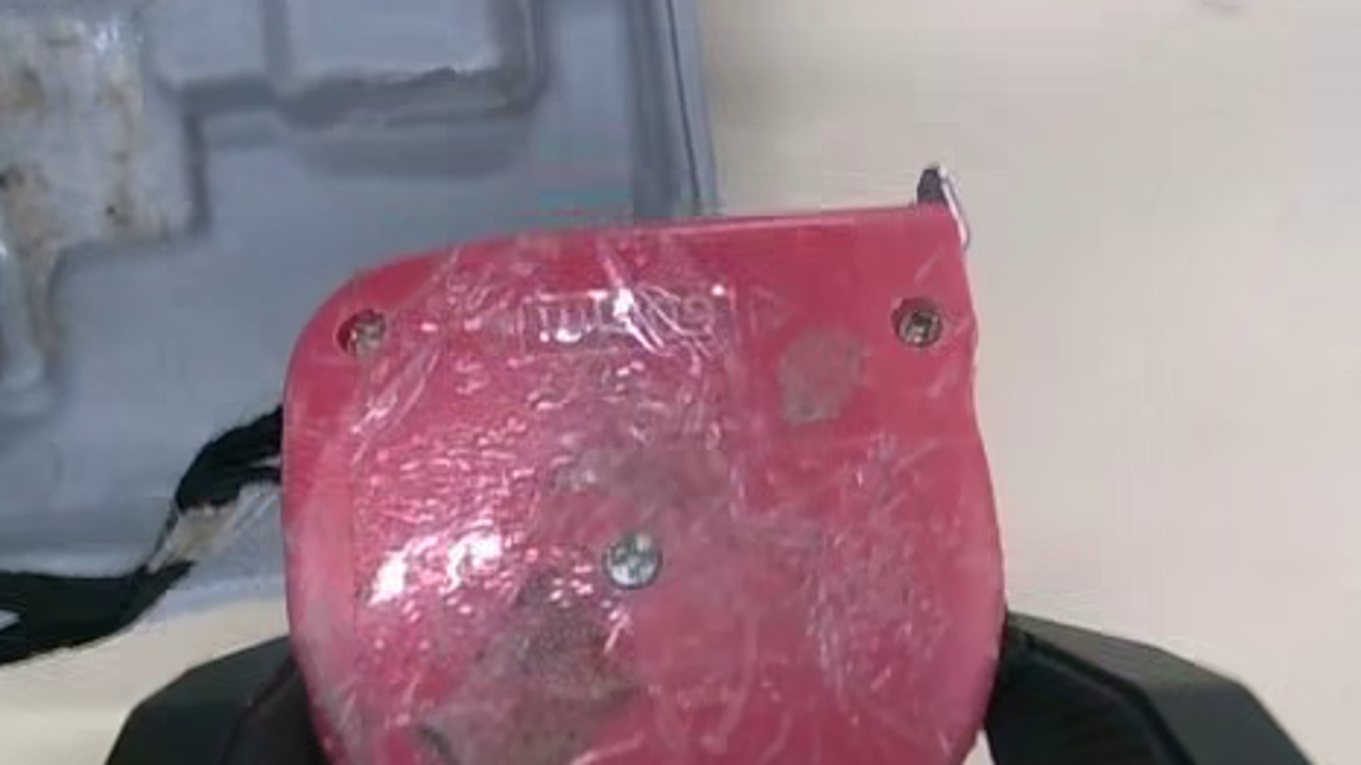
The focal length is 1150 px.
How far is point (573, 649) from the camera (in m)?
0.088
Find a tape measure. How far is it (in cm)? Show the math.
Pixel: (638, 673)
Edge pixels: (291, 605), (998, 543)
Size in pixels = √((998 - 291)² + (605 - 543)²) = 710 px
Physical size ≈ 5.6 cm
Depth = focal length × physical size / size in pixels = 1150 × 5.6 / 710 = 9.1 cm
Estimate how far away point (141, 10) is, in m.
0.160
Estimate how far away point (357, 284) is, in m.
0.094
